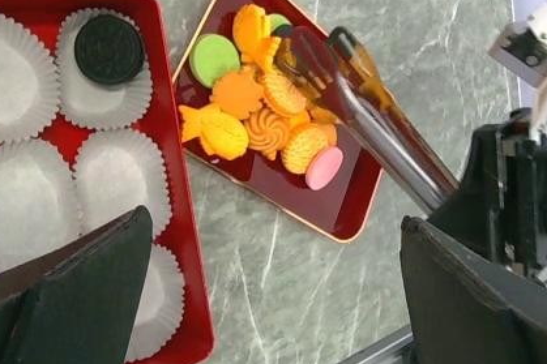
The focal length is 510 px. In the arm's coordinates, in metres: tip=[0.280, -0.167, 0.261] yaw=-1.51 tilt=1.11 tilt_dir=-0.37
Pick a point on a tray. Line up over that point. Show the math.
Tray: at (336, 212)
Where the gripper would land: (55, 208)
Error right in the picture ≈ 0.269 m
Error up in the picture ≈ -0.004 m
Picture right, in the arm's axes = (cos(yaw), sin(yaw)) = (cos(-1.51), sin(-1.51)) = (0.061, -0.998)
Picture up, in the arm's axes = (-sin(yaw), cos(yaw)) = (0.998, 0.061)
Move = error right × picture right + error up × picture up = 0.269 × (0.061, -0.998) + (-0.004) × (0.998, 0.061) = (0.012, -0.269) m
Target = tip + move = (0.280, -0.167) + (0.012, -0.269) = (0.292, -0.436) m
Distance to move = √(0.012² + (-0.269)²) = 0.269 m
Lined up before the move (within 0.02 m)? 0.269 ≥ 0.02, so no
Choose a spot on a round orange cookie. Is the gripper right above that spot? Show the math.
Round orange cookie: at (268, 131)
Where the gripper would land: (55, 208)
Error right in the picture ≈ 0.162 m
Error up in the picture ≈ 0.063 m
Picture right, in the arm's axes = (cos(yaw), sin(yaw)) = (cos(-1.51), sin(-1.51)) = (0.061, -0.998)
Picture up, in the arm's axes = (-sin(yaw), cos(yaw)) = (0.998, 0.061)
Move = error right × picture right + error up × picture up = 0.162 × (0.061, -0.998) + 0.063 × (0.998, 0.061) = (0.073, -0.158) m
Target = tip + move = (0.280, -0.167) + (0.073, -0.158) = (0.353, -0.325) m
Distance to move = √(0.073² + (-0.158)²) = 0.174 m
Lined up (within 0.02 m)? 0.174 ≥ 0.02, so no
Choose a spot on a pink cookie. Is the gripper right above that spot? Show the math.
Pink cookie: at (324, 167)
Where the gripper would land: (55, 208)
Error right in the picture ≈ 0.231 m
Error up in the picture ≈ 0.037 m
Picture right, in the arm's axes = (cos(yaw), sin(yaw)) = (cos(-1.51), sin(-1.51)) = (0.061, -0.998)
Picture up, in the arm's axes = (-sin(yaw), cos(yaw)) = (0.998, 0.061)
Move = error right × picture right + error up × picture up = 0.231 × (0.061, -0.998) + 0.037 × (0.998, 0.061) = (0.051, -0.228) m
Target = tip + move = (0.280, -0.167) + (0.051, -0.228) = (0.331, -0.395) m
Distance to move = √(0.051² + (-0.228)²) = 0.234 m
Lined up (within 0.02 m)? 0.234 ≥ 0.02, so no
